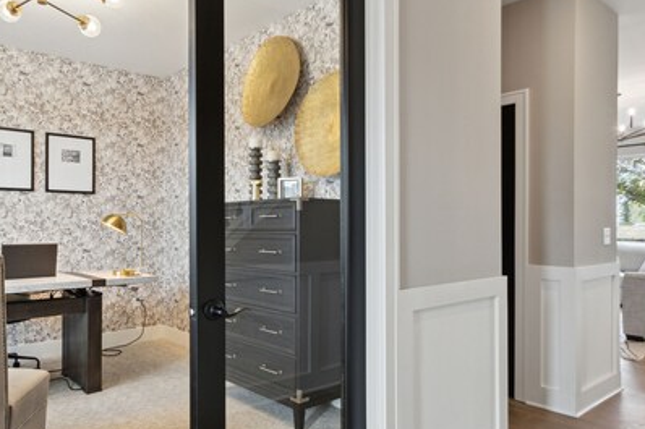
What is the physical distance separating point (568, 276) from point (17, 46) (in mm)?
4672

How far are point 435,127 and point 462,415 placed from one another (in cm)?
130

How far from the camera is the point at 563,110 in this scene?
10.7ft

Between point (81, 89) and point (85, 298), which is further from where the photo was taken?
point (81, 89)

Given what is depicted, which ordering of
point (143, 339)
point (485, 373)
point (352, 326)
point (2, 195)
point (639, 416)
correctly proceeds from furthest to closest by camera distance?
point (143, 339) > point (2, 195) > point (639, 416) > point (485, 373) > point (352, 326)

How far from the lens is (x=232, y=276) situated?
1.61 m

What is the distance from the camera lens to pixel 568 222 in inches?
129

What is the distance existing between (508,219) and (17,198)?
4034 mm

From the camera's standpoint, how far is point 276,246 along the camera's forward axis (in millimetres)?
2101

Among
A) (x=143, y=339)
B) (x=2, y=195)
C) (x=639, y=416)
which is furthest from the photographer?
(x=143, y=339)

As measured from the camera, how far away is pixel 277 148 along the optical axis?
7.10 feet

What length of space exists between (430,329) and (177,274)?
10.8 feet

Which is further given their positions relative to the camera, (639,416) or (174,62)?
(174,62)

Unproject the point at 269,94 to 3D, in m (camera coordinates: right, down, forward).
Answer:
(-0.23, -0.51, 2.07)

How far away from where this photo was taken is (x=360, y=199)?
1.97 metres

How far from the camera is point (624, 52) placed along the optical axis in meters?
4.76

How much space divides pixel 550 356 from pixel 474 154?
170 centimetres

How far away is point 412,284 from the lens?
206cm

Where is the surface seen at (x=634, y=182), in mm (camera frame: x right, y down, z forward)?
(5376, -577, 9040)

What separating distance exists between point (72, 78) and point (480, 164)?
3877 millimetres

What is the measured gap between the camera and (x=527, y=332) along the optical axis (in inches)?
135

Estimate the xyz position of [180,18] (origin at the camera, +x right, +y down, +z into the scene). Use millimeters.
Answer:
(-1079, -1484, 3604)
